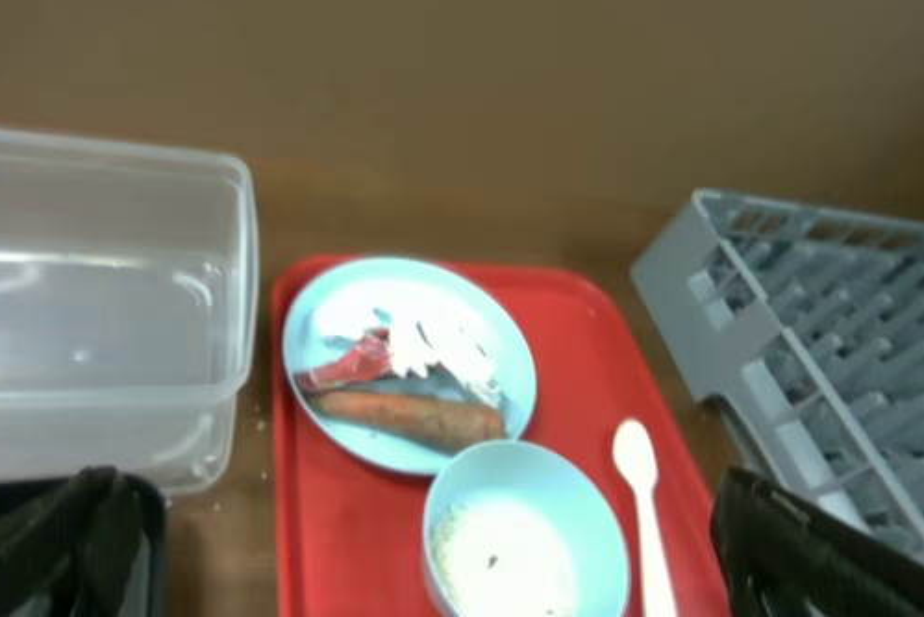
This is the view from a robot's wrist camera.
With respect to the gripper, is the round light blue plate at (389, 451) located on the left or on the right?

Left

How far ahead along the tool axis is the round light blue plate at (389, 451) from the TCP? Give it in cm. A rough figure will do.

23 cm

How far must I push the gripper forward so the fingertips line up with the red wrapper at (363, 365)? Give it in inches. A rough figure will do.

11 in

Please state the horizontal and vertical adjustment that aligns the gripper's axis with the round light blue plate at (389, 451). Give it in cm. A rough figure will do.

2 cm to the left and 19 cm down

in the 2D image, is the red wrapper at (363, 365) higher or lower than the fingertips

Higher

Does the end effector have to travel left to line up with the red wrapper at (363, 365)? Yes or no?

Yes

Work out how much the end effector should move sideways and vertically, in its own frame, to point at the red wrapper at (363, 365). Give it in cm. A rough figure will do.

4 cm to the left and 16 cm down

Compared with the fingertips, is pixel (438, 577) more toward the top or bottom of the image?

Bottom

